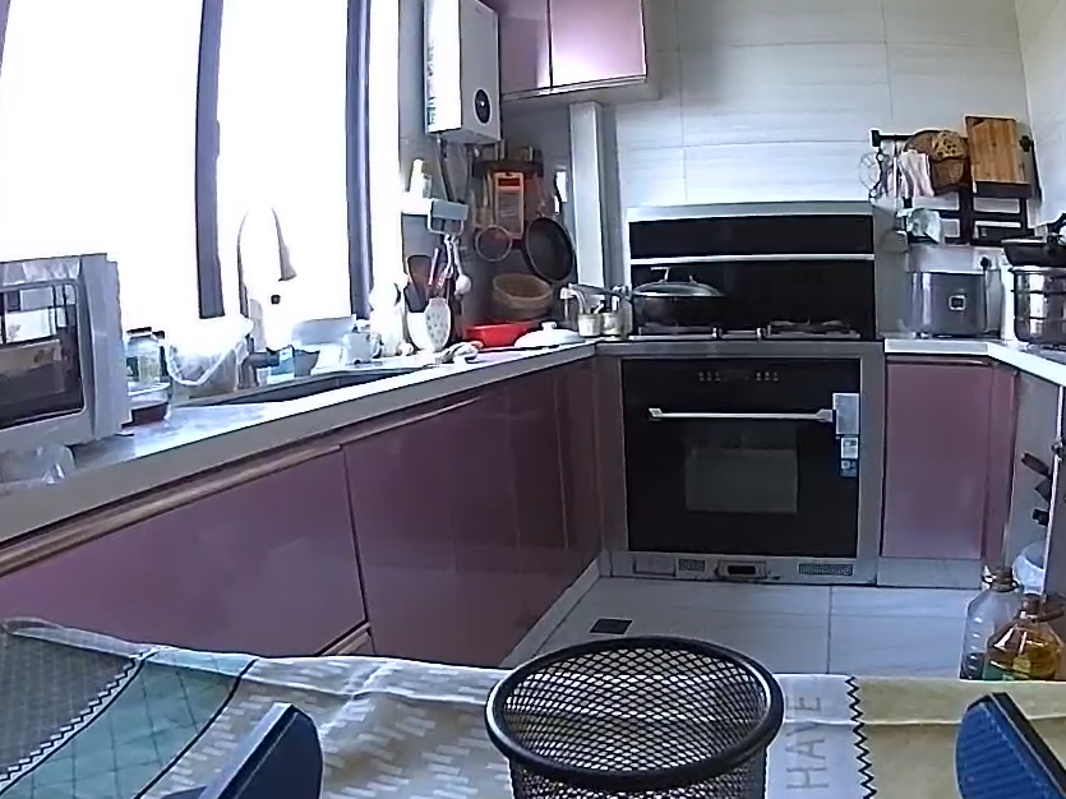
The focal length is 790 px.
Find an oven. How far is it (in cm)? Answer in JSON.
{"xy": [743, 451], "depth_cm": 247.4}
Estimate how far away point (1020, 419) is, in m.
2.019
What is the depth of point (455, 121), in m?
2.382
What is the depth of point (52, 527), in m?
0.650
